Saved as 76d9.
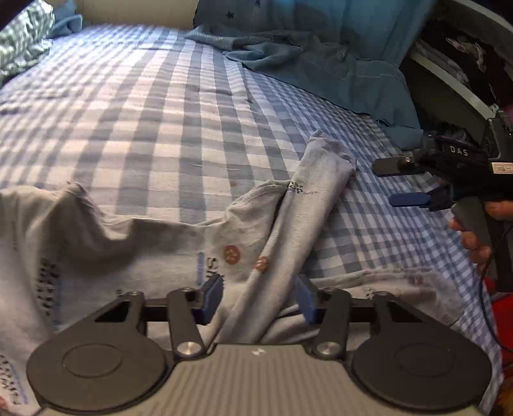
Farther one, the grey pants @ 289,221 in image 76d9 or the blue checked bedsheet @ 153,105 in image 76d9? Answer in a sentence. Comparing how far the grey pants @ 289,221 in image 76d9 and the blue checked bedsheet @ 153,105 in image 76d9 are from the camera, the farther is the blue checked bedsheet.
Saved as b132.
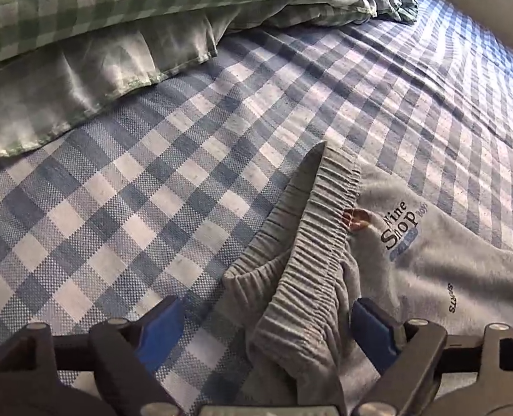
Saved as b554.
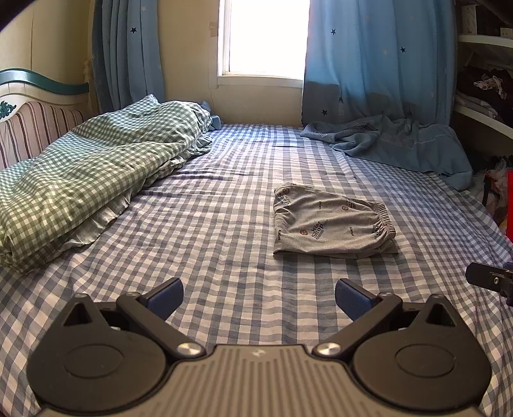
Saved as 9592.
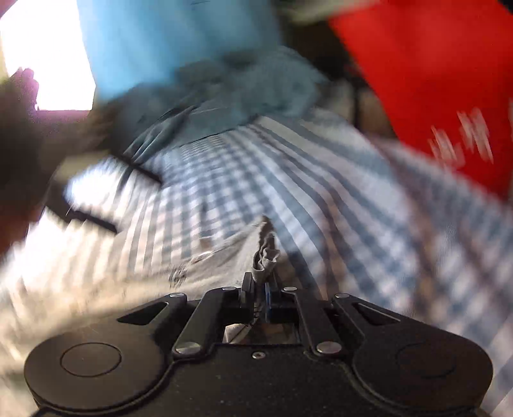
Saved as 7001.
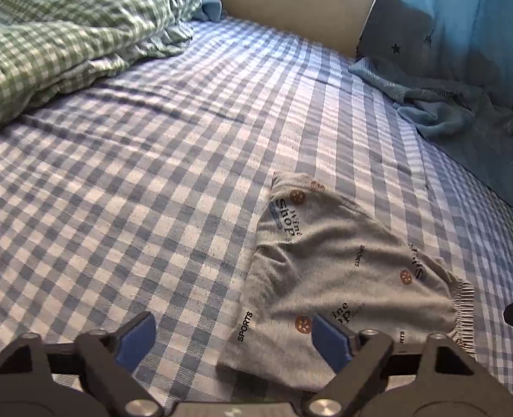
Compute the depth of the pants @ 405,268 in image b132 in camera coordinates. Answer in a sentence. Seen from the camera, the pants @ 405,268 in image b132 lies at a depth of 19.0 cm.
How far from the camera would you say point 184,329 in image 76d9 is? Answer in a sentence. The range from the camera to point 184,329 in image 76d9 is 6.9 cm.
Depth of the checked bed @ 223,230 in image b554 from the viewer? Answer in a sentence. The camera is separated from the checked bed @ 223,230 in image b554 by 51.5 cm.
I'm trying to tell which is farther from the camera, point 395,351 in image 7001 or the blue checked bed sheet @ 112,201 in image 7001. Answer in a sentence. For point 395,351 in image 7001 versus the blue checked bed sheet @ 112,201 in image 7001, the deeper object is the blue checked bed sheet @ 112,201 in image 7001.
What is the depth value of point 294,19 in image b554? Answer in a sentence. Seen from the camera, point 294,19 in image b554 lies at a depth of 97.7 cm.
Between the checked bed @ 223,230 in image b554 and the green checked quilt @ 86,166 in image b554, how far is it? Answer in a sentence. The actual distance between the green checked quilt @ 86,166 in image b554 and the checked bed @ 223,230 in image b554 is close to 43.5 cm.
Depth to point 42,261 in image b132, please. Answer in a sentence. Seen from the camera, point 42,261 in image b132 lies at a depth of 14.8 cm.
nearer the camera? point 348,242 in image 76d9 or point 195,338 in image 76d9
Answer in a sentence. Measured from the camera, the closer of point 348,242 in image 76d9 and point 195,338 in image 76d9 is point 195,338 in image 76d9.
